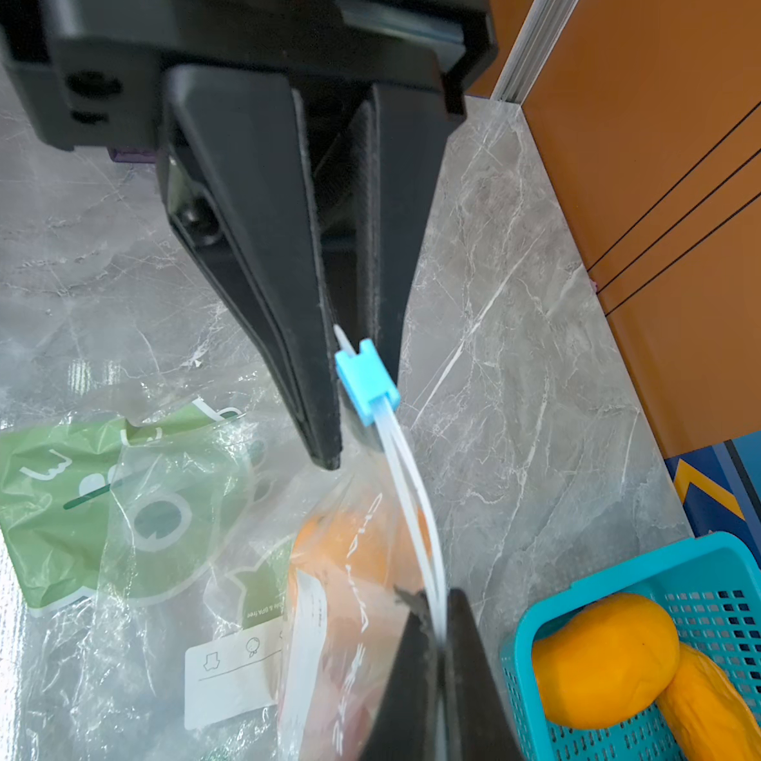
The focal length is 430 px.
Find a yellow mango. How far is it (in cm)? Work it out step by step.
Position in the image: (709, 719)
Endpoints: (673, 731), (739, 695)
Size in pixels = sqrt((739 - 673)**2 + (731 - 695)**2) = 75 px
Real size ~ 6.6 cm
Depth = focal length * real size / size in pixels = 430 * 6.6 / 75 = 37.8 cm
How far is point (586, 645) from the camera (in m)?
0.369
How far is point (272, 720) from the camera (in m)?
0.322
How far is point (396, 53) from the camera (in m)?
0.091
